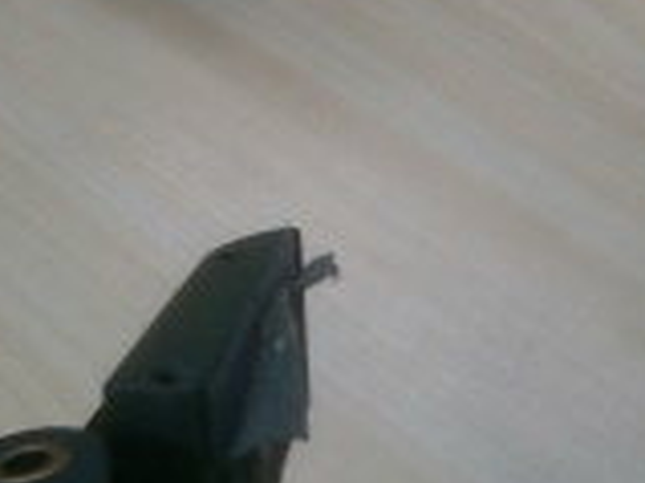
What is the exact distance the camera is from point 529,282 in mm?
170

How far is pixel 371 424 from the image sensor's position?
0.162 m

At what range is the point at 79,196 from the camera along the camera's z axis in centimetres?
20.1

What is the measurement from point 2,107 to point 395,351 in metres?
0.114

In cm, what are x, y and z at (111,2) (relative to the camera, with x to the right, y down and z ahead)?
(-5.2, -6.0, 23.1)

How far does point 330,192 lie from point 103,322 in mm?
52

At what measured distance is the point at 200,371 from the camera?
7.3cm

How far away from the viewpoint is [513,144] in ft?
0.612

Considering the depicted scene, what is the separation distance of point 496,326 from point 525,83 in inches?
2.37

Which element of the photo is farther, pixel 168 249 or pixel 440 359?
pixel 168 249

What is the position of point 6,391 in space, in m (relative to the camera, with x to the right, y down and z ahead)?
(-0.059, 0.029, 0.180)

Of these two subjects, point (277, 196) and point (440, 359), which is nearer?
point (440, 359)

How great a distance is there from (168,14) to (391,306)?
0.100 m

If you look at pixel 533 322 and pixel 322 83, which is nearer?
pixel 533 322

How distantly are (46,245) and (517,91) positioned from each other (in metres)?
0.106

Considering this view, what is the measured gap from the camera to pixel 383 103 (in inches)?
7.83

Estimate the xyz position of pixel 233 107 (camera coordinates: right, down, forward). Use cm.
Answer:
(-1.9, -3.1, 20.6)

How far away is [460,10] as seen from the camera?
0.685 ft

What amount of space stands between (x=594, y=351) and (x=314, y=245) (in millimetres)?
60

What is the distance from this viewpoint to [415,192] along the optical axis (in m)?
0.185

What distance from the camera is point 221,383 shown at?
0.239 feet
